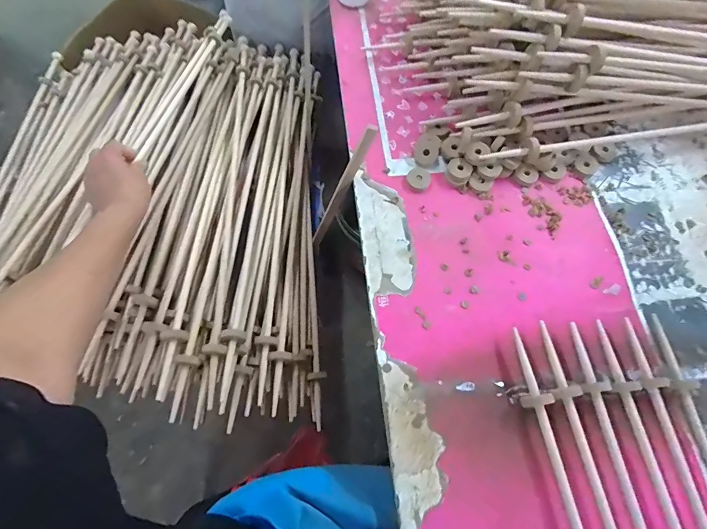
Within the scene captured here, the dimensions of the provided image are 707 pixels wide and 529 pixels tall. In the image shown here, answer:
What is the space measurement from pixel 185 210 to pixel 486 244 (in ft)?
1.57

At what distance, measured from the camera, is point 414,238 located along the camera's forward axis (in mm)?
509

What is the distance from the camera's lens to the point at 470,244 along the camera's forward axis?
1.671 ft

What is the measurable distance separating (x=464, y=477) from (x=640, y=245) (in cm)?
39.9

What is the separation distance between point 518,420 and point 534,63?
449mm

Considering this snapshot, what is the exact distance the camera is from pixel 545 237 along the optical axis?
0.52 metres

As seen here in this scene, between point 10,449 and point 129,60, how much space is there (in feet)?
2.72

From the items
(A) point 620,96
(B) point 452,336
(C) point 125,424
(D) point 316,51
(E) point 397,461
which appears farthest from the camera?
(C) point 125,424

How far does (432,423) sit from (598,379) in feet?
0.65

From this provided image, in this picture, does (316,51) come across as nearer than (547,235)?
No

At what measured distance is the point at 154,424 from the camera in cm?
99.6

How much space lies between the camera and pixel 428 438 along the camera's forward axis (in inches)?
16.57

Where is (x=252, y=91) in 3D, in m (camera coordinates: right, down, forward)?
(-0.199, -0.340, 0.727)

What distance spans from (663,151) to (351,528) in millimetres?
691

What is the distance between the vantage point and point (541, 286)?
19.30 inches

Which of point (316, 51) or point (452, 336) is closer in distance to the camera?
point (452, 336)

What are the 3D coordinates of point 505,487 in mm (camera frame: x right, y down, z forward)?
(168, 246, 407)

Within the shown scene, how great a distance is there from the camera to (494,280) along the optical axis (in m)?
0.49

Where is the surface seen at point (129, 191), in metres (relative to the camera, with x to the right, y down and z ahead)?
(-0.274, -0.089, 0.453)

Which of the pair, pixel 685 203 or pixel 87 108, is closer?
pixel 685 203

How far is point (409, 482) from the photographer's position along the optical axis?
403 millimetres

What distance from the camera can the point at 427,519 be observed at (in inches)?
15.50

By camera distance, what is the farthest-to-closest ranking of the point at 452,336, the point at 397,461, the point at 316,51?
the point at 316,51, the point at 452,336, the point at 397,461
